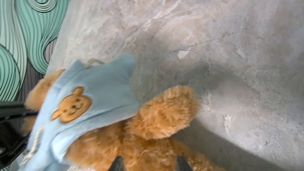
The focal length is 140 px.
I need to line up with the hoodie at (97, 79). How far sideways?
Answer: left 56 millimeters
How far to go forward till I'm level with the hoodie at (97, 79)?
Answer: 85 millimeters
